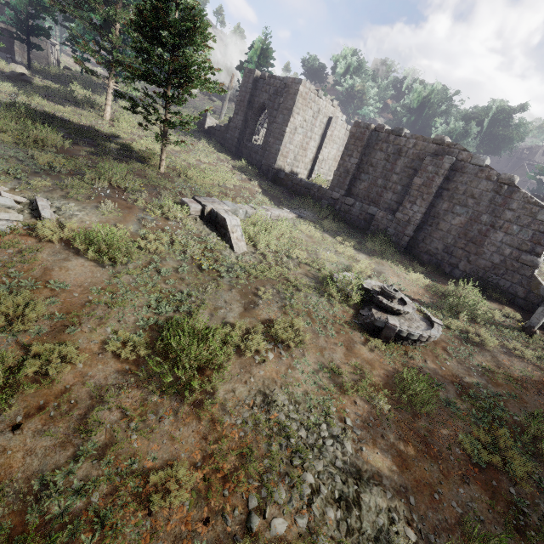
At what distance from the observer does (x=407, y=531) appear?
180 inches

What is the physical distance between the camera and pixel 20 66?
2436 centimetres

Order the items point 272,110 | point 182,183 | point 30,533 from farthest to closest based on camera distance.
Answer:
point 272,110 > point 182,183 > point 30,533

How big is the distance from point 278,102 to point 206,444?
21803mm

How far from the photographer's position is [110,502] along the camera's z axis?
3.92m

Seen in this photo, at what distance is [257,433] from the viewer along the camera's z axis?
5281 millimetres

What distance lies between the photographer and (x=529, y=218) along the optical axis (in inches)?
471

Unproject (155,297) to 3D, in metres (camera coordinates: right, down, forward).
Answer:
(-3.07, 0.66, 7.16)

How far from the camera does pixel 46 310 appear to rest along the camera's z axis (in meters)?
5.60

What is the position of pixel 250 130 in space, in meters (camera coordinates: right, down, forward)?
(-1.77, -11.55, 22.20)

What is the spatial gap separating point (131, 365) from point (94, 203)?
659 cm

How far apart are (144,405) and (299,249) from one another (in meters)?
8.62

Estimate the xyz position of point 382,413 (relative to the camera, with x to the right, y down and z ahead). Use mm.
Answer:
(2605, 3323, 6387)

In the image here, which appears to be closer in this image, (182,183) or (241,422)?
(241,422)

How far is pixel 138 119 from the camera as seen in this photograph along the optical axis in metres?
22.3

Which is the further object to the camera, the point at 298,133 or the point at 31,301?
the point at 298,133

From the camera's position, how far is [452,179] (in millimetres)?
13789

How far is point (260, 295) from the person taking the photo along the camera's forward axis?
8969 millimetres

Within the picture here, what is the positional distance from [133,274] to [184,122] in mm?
9016

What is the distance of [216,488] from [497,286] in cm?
1470

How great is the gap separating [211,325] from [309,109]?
19777 millimetres

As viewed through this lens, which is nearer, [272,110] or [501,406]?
[501,406]

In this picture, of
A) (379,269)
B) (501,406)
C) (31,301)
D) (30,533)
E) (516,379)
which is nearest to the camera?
(30,533)
